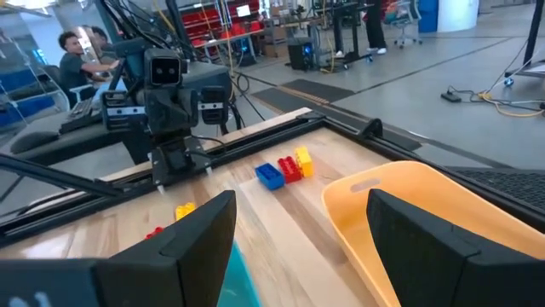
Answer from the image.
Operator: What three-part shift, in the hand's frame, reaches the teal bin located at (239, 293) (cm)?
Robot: 5.4 centimetres left, then 21.0 centimetres down, then 14.6 centimetres forward
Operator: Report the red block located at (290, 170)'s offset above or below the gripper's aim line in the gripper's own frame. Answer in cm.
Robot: 15.8 centimetres down
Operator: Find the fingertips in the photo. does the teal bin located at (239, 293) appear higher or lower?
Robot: lower
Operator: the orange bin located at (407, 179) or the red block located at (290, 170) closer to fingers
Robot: the orange bin
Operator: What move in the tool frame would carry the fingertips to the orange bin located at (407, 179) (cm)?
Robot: 16.4 centimetres right, then 10.5 centimetres down, then 23.5 centimetres forward
